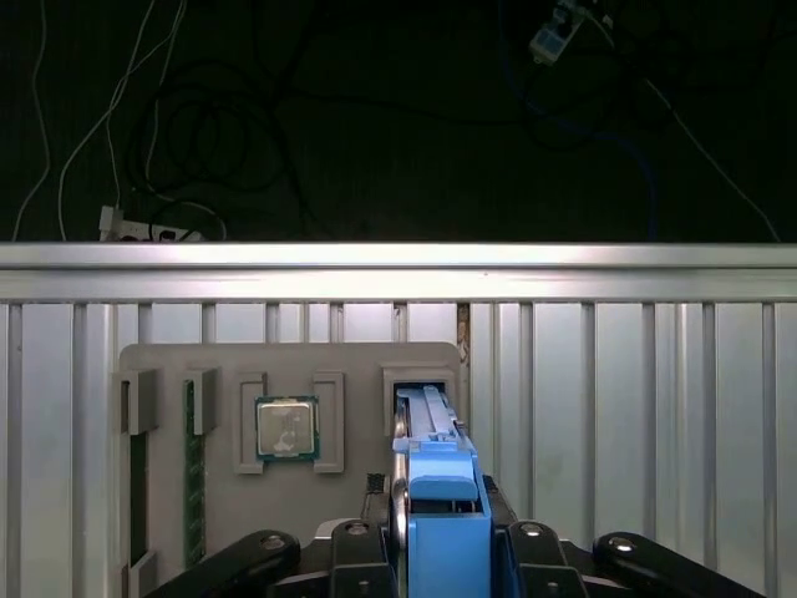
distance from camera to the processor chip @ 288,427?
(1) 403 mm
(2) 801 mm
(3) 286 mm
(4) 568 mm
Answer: (3)
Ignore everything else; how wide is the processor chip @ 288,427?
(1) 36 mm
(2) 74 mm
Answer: (1)
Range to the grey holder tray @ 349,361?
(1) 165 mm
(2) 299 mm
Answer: (2)
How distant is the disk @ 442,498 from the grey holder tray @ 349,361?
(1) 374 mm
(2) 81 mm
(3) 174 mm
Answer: (3)
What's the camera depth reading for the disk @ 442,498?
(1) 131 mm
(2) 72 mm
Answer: (1)
